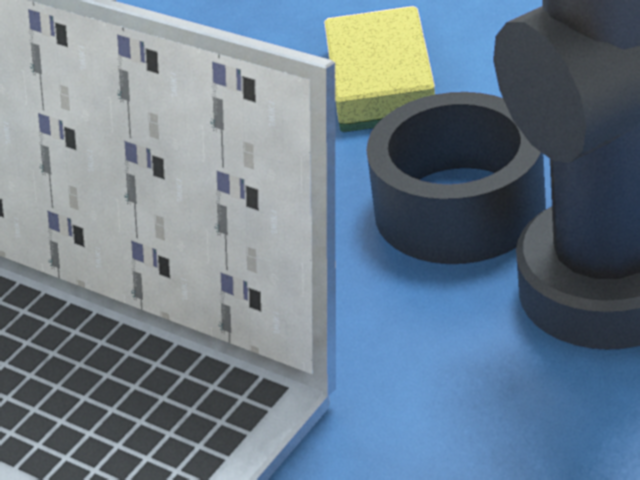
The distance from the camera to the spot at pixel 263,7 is 1231 millimeters.
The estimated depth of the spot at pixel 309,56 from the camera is 828 millimeters.
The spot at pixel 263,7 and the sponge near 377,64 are 150 millimeters apart.
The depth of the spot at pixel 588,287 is 918 millimeters.
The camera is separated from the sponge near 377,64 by 1113 millimeters.
